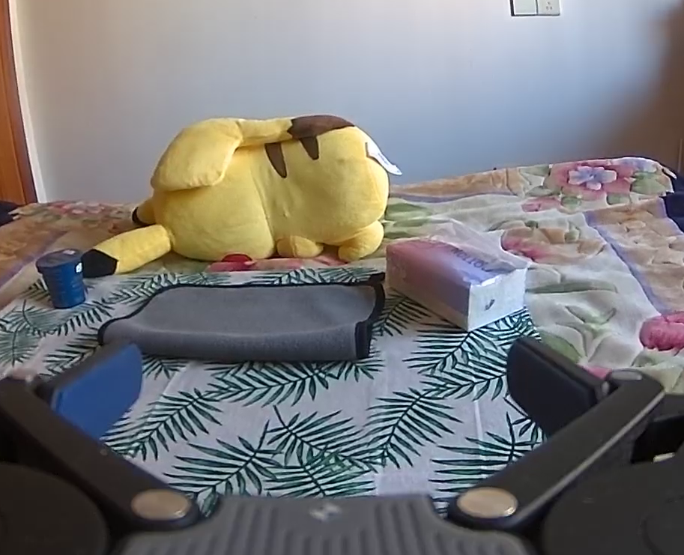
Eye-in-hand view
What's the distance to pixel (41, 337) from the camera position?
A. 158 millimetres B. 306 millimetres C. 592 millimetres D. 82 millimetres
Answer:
C
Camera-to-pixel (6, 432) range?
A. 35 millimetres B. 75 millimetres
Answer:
B
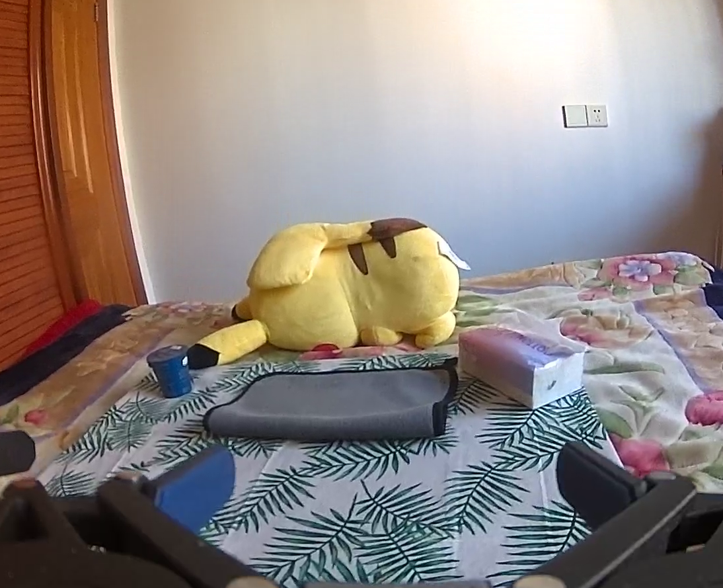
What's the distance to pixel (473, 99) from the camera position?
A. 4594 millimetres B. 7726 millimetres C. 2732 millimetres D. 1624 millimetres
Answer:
D
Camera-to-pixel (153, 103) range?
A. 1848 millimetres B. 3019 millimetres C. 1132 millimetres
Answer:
A
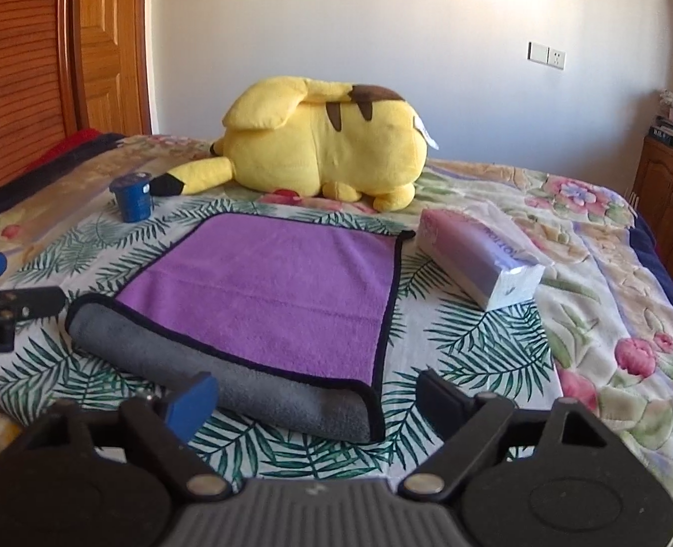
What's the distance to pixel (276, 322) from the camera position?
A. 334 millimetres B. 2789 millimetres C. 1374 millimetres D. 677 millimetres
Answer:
A
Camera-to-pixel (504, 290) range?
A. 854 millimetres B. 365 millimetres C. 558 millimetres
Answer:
B
